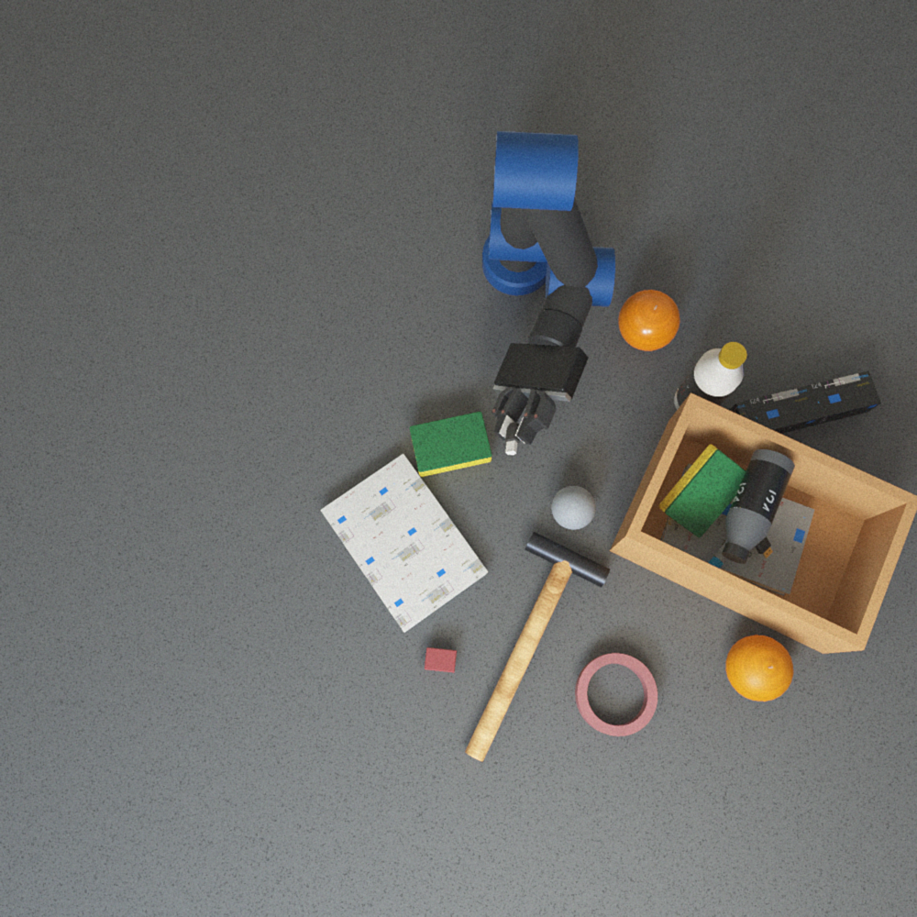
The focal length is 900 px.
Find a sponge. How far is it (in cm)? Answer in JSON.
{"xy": [450, 444], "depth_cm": 119.0}
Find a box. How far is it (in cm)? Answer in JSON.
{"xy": [812, 403], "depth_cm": 119.1}
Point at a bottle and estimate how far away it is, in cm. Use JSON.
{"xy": [756, 502], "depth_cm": 107.1}
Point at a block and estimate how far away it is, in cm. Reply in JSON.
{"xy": [440, 659], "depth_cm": 113.0}
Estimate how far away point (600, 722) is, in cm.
111.0
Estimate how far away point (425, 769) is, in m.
1.119
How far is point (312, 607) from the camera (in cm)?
116.8
